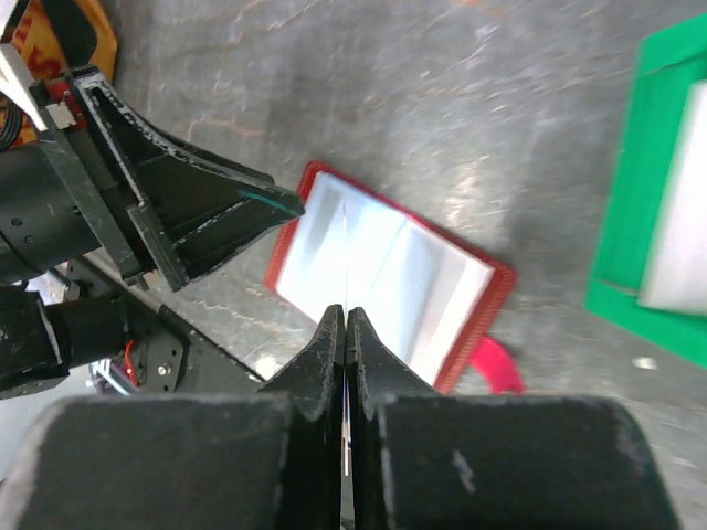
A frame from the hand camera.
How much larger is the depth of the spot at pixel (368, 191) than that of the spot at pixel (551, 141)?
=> about 5.8 cm
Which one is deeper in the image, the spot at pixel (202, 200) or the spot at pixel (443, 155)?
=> the spot at pixel (443, 155)
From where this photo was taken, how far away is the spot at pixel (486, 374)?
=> about 25.7 cm
